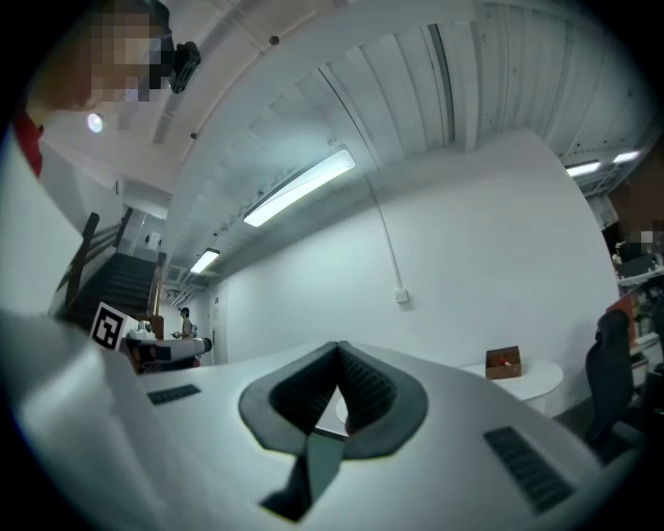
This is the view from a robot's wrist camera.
Camera distance of the surface at x=469, y=278 (m)?
0.91
What's the range from the camera to the surface at x=444, y=256 (m)?
1.03
Please estimate how far the surface at x=253, y=166 lies from the surface at x=300, y=279. Use m.
1.28
Along the viewing direction, how far away is the surface at x=245, y=289 (m)?
2.41
Give the depth of the surface at x=422, y=300 relative to the camera. Use m.
1.05
